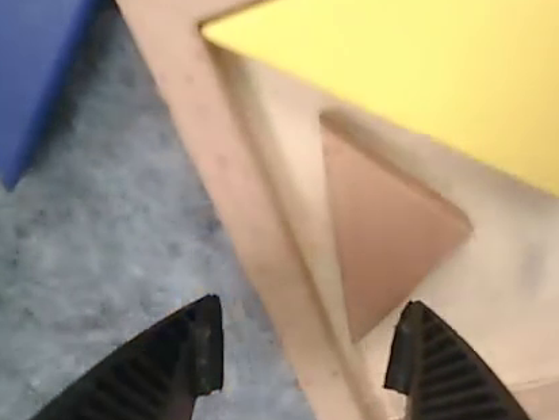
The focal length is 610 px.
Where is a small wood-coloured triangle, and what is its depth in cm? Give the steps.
Location: (379, 222)
Edge pixels: (335, 229), (460, 211)
Apparent size = sqrt((460 - 335)^2 + (229 - 211)^2) = 126 px
Actual size: about 2.3 cm
Distance = focal length * actual size / apparent size = 610 * 2.3 / 126 = 11.1 cm
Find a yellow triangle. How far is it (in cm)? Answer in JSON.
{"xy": [501, 31], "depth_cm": 9.2}
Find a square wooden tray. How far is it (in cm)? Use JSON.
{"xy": [218, 126], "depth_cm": 10.1}
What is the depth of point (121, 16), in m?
0.101
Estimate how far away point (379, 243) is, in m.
0.115
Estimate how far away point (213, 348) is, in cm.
11.9
